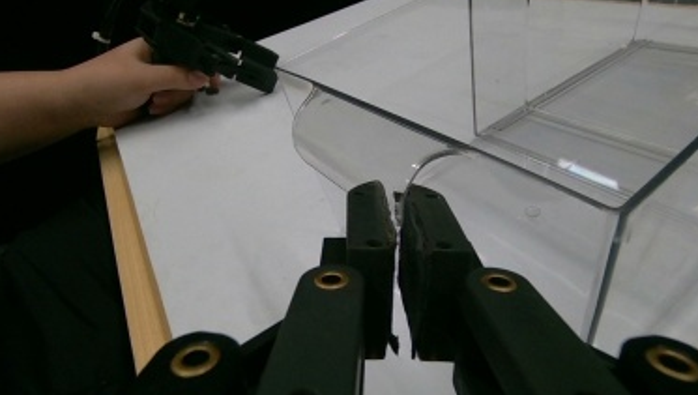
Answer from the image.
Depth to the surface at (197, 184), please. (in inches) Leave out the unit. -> 12.4
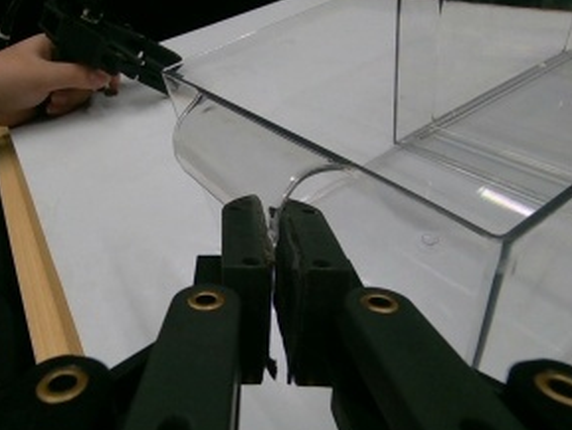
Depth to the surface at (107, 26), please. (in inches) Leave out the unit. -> 16.1
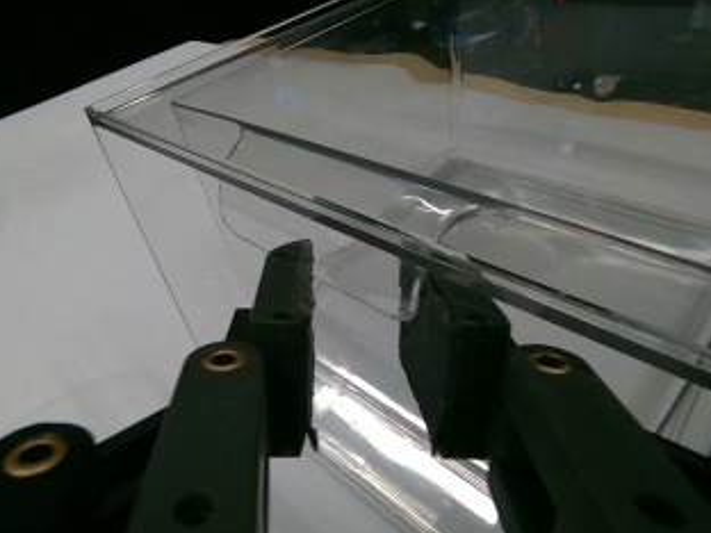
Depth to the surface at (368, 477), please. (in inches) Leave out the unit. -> 6.5
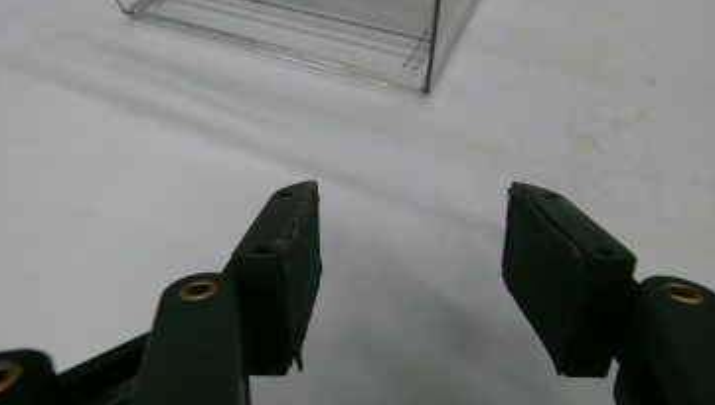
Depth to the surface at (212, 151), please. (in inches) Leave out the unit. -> 6.5
